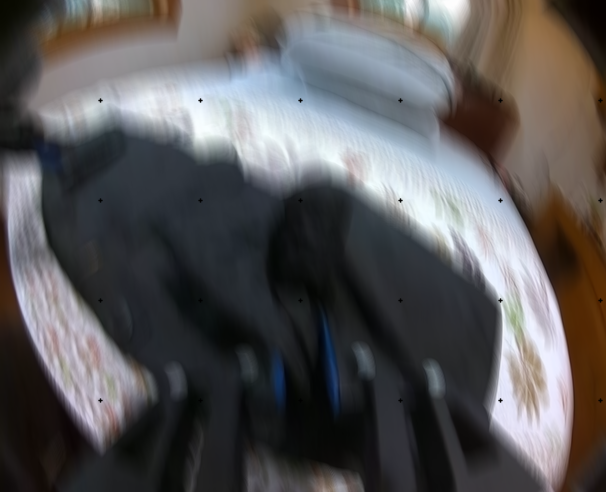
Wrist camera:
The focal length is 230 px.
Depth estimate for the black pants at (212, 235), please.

6.8 inches

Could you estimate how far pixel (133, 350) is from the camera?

4.6 inches

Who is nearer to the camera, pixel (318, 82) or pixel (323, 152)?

Pixel (323, 152)

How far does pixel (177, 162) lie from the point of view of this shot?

8.8 inches

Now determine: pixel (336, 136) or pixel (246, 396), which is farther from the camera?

Pixel (336, 136)

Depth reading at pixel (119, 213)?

6.4 inches

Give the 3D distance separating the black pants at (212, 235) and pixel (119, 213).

4.0 inches

